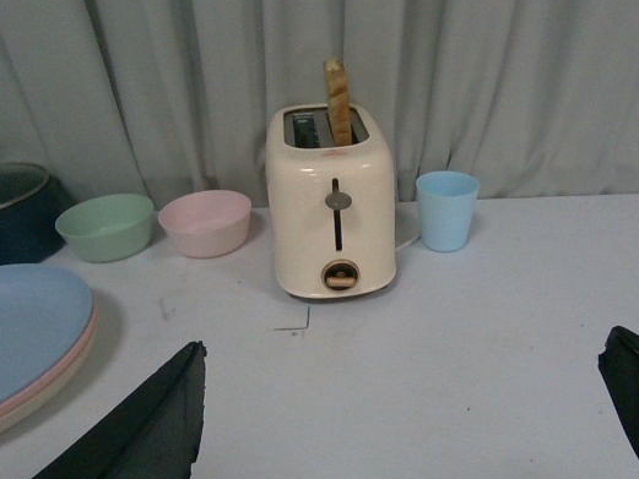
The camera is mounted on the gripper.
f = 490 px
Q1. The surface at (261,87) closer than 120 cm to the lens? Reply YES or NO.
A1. YES.

